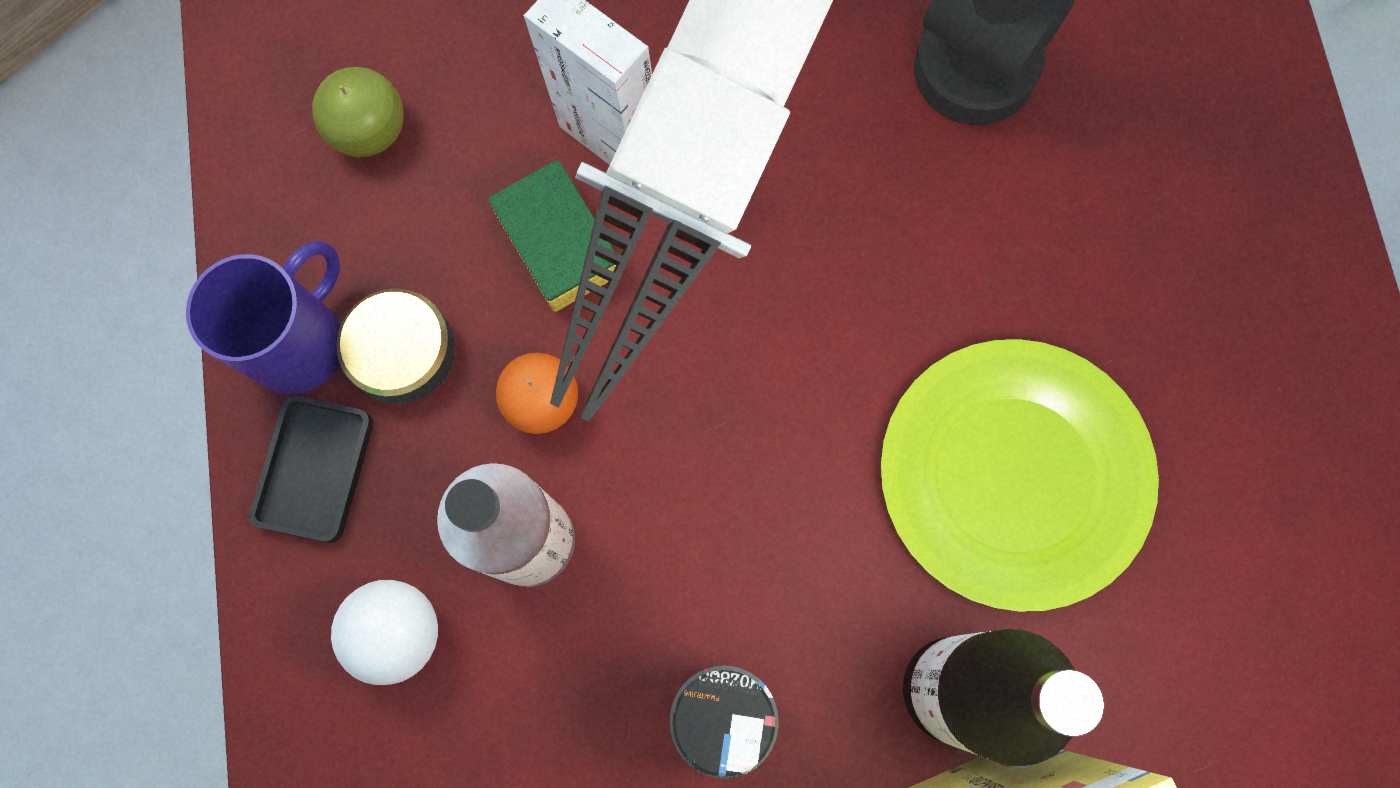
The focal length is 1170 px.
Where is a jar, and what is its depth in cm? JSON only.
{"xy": [724, 722], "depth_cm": 71.5}
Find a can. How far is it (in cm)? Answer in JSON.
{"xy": [396, 346], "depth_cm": 88.5}
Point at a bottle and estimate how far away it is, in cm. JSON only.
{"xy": [1000, 695], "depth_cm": 62.6}
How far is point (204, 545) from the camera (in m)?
1.849
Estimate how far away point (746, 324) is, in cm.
91.7
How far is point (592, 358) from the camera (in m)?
0.915
